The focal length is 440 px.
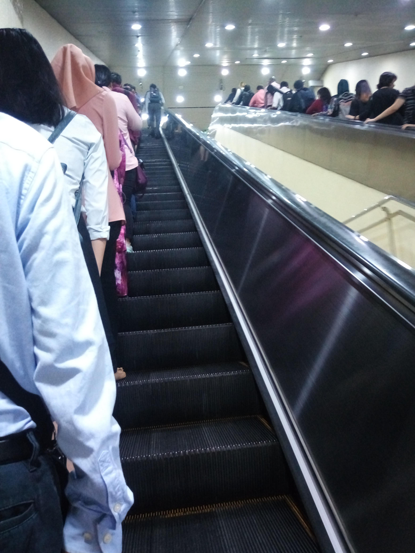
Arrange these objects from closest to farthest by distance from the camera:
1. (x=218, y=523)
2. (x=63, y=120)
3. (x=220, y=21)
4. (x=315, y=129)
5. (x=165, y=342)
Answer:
(x=63, y=120) < (x=218, y=523) < (x=165, y=342) < (x=315, y=129) < (x=220, y=21)

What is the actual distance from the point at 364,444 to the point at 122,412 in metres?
1.31

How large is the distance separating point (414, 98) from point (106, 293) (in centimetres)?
459

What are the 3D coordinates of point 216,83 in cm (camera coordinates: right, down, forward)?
(56, -1166, 2664)

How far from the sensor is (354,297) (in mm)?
1542

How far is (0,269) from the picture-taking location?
0.75 m

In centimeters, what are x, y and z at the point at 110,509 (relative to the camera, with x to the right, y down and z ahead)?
(-18, 44, 84)

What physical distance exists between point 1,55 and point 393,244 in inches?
163

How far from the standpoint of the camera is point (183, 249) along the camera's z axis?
4.12m

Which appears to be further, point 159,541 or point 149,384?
point 149,384

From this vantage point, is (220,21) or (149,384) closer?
(149,384)

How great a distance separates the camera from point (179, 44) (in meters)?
17.4

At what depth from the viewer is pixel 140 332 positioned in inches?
111

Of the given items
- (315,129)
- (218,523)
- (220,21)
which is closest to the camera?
(218,523)

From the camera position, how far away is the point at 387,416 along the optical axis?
127cm

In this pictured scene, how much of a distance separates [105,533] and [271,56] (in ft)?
77.3

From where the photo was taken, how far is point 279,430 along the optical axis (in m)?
1.95

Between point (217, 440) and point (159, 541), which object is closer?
point (159, 541)

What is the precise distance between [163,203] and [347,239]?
4391 mm

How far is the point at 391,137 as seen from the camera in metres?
4.93

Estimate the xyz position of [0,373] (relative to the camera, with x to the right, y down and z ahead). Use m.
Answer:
(-0.37, 0.17, 0.78)

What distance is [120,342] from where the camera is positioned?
277cm

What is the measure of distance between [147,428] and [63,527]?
1.46 meters
